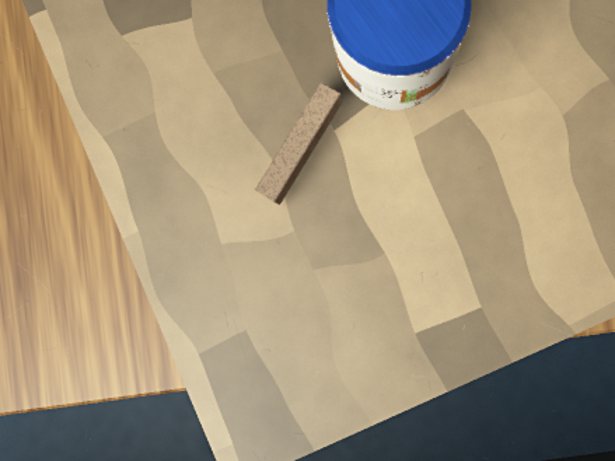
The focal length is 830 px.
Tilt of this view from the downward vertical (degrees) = 5 deg
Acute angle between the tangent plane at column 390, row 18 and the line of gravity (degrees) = 90 deg
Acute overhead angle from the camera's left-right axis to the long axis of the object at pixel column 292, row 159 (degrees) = 59 deg
